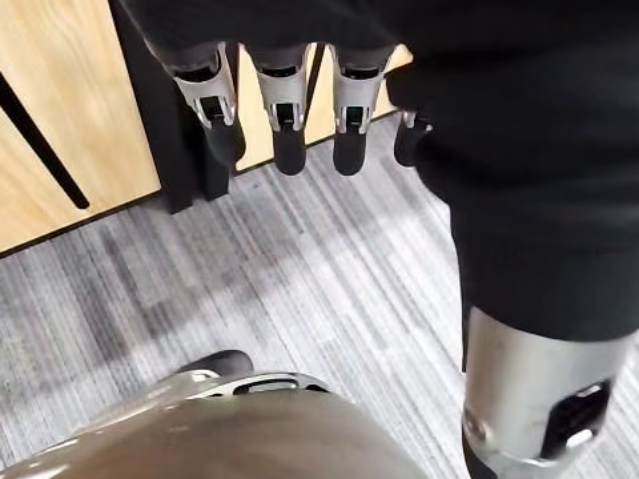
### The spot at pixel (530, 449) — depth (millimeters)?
78 millimeters.

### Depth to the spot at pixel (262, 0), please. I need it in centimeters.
7.6 centimeters.

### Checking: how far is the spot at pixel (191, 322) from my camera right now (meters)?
0.632 meters.

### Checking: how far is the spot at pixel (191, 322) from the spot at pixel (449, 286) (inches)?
17.7 inches.

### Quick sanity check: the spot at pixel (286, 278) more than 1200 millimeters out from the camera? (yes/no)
No.

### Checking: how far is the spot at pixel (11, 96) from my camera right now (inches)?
16.3 inches.

